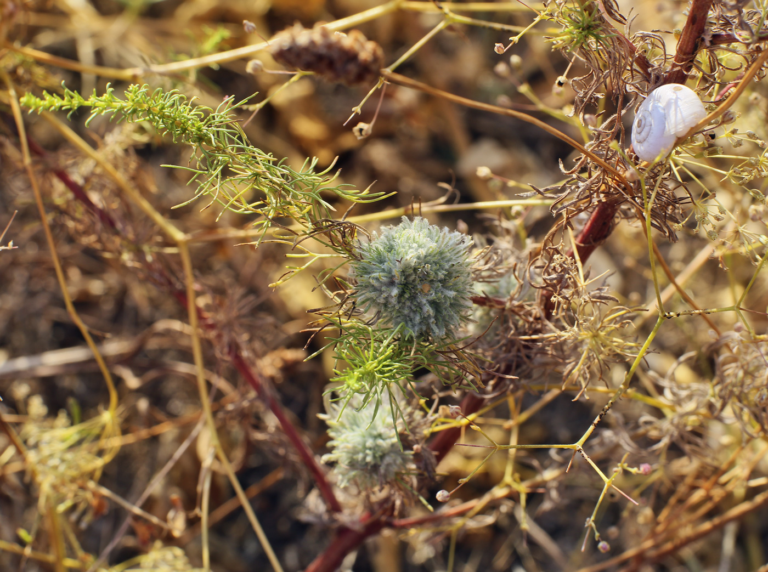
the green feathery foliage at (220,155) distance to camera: 12.7 cm.
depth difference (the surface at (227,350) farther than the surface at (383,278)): 5.2 cm.
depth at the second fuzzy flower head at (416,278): 12.4 cm.
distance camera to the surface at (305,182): 12.8 cm.
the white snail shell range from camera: 11.7 cm.
